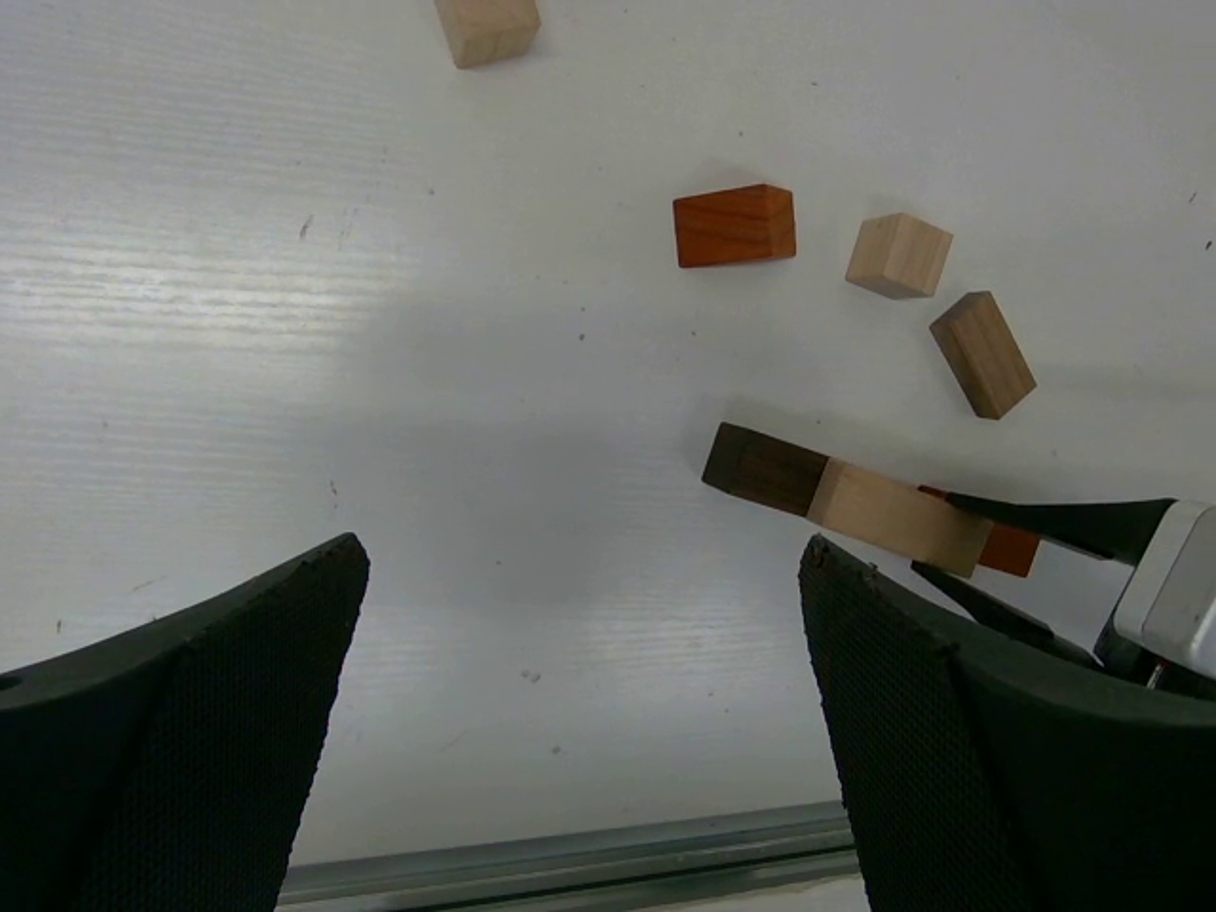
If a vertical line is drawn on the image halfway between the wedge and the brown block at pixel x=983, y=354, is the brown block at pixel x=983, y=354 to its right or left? right
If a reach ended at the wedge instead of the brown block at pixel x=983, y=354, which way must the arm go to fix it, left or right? right
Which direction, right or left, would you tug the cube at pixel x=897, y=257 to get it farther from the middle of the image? right
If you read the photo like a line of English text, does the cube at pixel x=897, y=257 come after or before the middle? after
